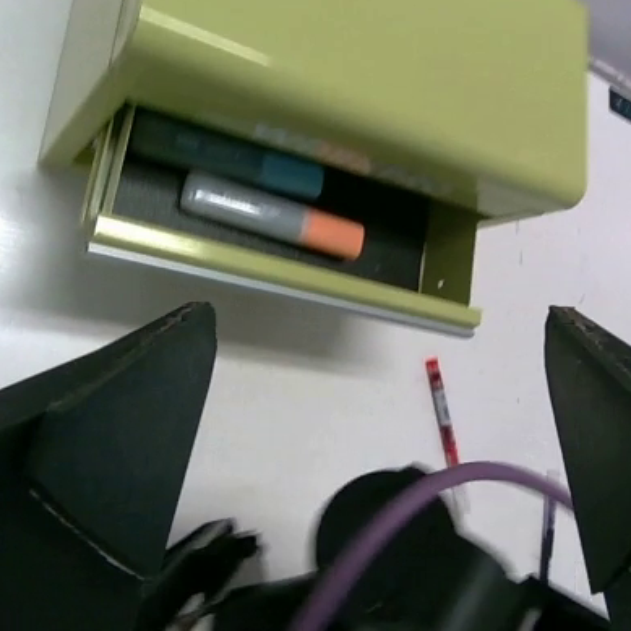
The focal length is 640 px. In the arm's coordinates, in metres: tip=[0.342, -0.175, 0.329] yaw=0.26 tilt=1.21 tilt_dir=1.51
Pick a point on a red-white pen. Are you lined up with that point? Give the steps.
Red-white pen: at (442, 414)
Spot straight below the gripper: (56, 354)
Gap right in the picture: about 0.313 m
Gap up in the picture: about -0.043 m
Picture right, in the arm's axes = (cos(yaw), sin(yaw)) = (cos(0.26), sin(0.26)) = (0.966, 0.257)
Picture up, in the arm's axes = (-sin(yaw), cos(yaw)) = (-0.257, 0.966)
Move = gap right * picture right + gap up * picture up = 0.313 * (0.966, 0.257) + (-0.043) * (-0.257, 0.966) = (0.313, 0.039) m
Target = tip + move = (0.342, -0.175) + (0.313, 0.039) = (0.655, -0.136) m
Distance to move = sqrt(0.313^2 + 0.039^2) = 0.315 m
Lined up (within 0.02 m)? 0.315 >= 0.02, so no
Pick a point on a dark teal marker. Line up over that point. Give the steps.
Dark teal marker: at (227, 156)
Spot straight below the gripper: (56, 354)
Gap right in the picture: about 0.057 m
Gap up in the picture: about 0.113 m
Picture right, in the arm's axes = (cos(yaw), sin(yaw)) = (cos(0.26), sin(0.26)) = (0.966, 0.257)
Picture up, in the arm's axes = (-sin(yaw), cos(yaw)) = (-0.257, 0.966)
Move = gap right * picture right + gap up * picture up = 0.057 * (0.966, 0.257) + 0.113 * (-0.257, 0.966) = (0.026, 0.124) m
Target = tip + move = (0.342, -0.175) + (0.026, 0.124) = (0.368, -0.051) m
Distance to move = sqrt(0.026^2 + 0.124^2) = 0.127 m
Already lined up (within 0.02 m)? 0.127 >= 0.02, so no
